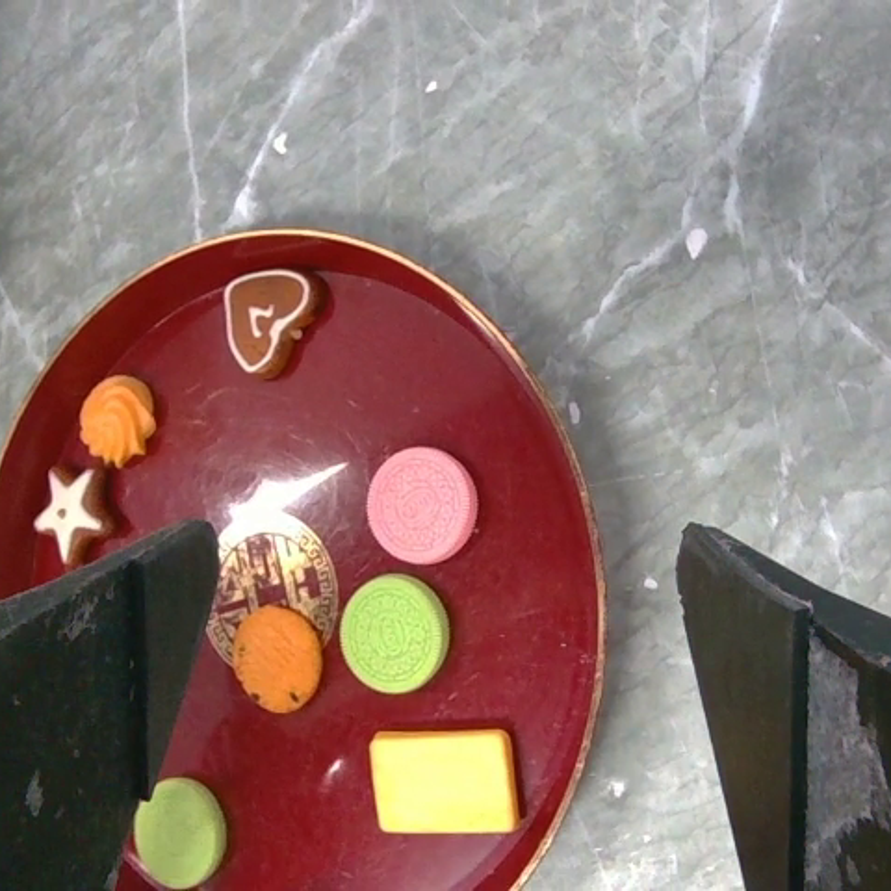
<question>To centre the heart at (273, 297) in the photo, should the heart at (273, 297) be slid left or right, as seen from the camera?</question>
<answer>right</answer>
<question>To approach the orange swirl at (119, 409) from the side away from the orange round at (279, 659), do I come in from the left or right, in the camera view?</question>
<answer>left</answer>
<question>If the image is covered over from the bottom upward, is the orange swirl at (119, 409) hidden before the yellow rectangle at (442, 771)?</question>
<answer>no</answer>
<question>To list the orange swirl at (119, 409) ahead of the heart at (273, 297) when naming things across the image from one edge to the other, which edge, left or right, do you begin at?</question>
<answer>left</answer>
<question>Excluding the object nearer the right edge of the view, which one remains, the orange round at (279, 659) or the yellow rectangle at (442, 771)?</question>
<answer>the orange round</answer>
